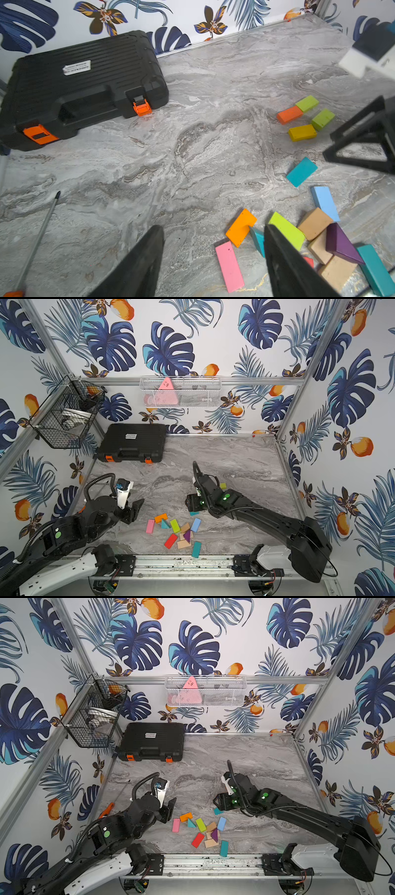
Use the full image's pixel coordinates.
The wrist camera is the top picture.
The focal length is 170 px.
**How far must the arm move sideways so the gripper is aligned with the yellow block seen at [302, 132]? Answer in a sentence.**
That's 212 mm right.

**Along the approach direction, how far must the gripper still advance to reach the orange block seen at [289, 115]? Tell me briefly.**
344 mm more.

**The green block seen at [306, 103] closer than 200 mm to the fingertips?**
nope

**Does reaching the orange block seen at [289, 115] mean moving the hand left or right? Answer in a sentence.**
I'd say right.

